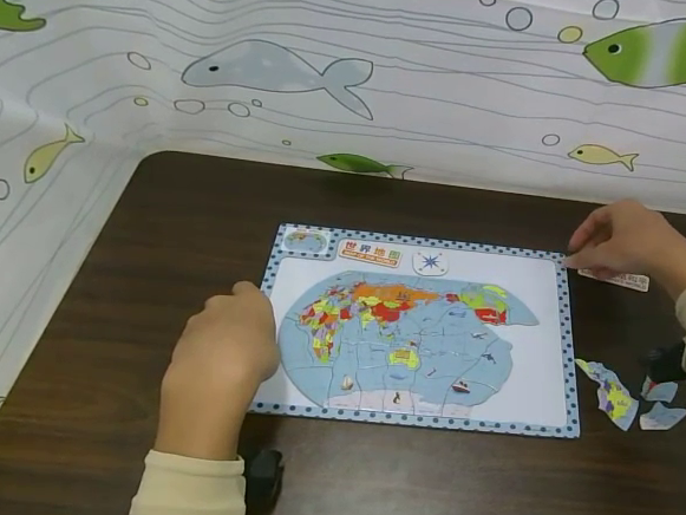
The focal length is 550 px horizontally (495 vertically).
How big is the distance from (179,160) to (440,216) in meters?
0.309

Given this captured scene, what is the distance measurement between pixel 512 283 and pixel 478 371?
11.6 cm

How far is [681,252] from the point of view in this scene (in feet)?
1.283

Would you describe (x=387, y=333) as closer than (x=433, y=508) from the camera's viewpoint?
No

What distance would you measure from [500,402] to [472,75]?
1.038 ft

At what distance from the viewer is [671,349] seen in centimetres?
40.6

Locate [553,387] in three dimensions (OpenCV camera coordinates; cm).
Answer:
(18.8, 12.8, 45.8)

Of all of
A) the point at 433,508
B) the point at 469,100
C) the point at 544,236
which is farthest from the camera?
the point at 544,236

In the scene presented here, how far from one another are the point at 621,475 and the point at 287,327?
0.325 meters

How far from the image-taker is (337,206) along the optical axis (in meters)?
0.708

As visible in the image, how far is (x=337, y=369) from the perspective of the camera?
48.0 centimetres

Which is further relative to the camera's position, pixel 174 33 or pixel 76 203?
pixel 76 203

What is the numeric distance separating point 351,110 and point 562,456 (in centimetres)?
40.0

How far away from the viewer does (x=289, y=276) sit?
54.9 centimetres

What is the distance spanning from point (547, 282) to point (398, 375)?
193mm

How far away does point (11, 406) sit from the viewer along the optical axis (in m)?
0.473

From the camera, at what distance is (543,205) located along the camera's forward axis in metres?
0.679

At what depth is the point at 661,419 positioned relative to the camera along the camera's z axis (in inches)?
17.13

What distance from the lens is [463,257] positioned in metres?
0.557

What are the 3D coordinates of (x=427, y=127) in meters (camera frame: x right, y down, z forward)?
(0.083, -0.141, 0.548)

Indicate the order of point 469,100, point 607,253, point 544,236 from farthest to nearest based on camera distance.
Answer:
point 544,236 → point 469,100 → point 607,253

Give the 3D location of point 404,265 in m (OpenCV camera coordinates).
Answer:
(0.062, 0.008, 0.553)

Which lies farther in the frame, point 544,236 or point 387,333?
point 544,236
